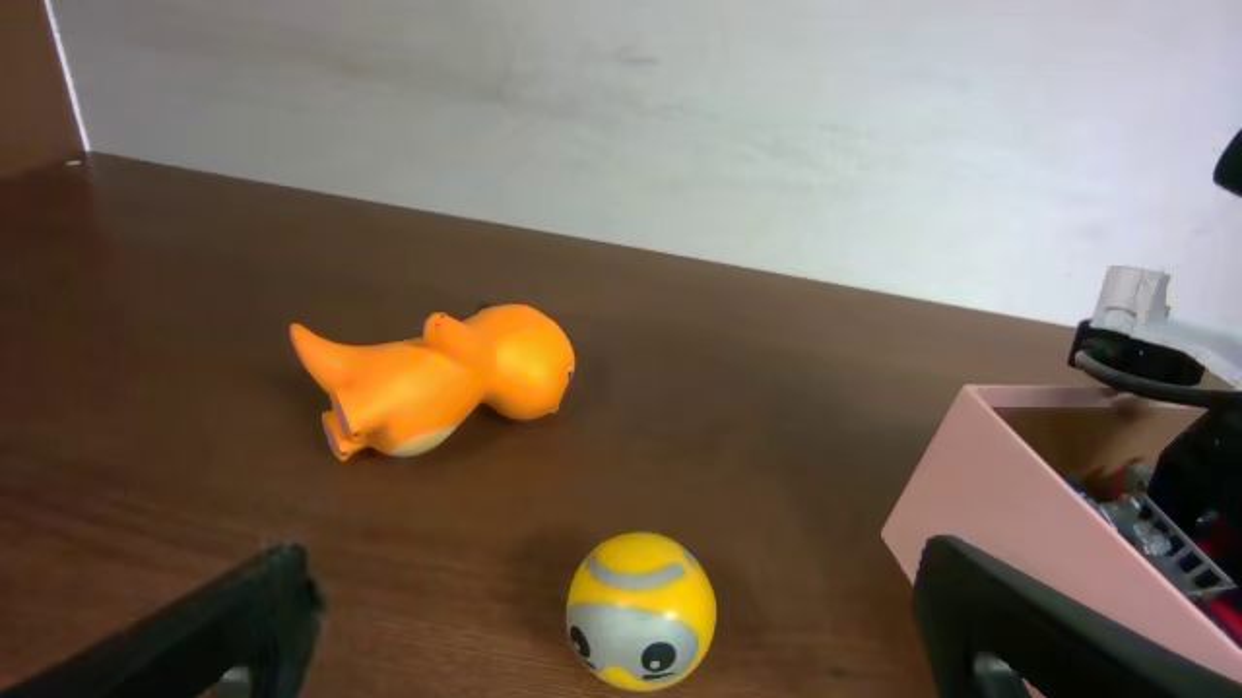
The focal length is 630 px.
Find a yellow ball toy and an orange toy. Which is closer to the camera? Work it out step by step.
Yellow ball toy: pixel (641, 609), depth ≈ 22.5 cm
Orange toy: pixel (408, 386), depth ≈ 30.6 cm
Comparison: 22.5 < 30.6
Answer: yellow ball toy
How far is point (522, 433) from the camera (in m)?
0.369
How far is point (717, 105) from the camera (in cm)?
55.6
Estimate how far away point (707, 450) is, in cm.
38.1
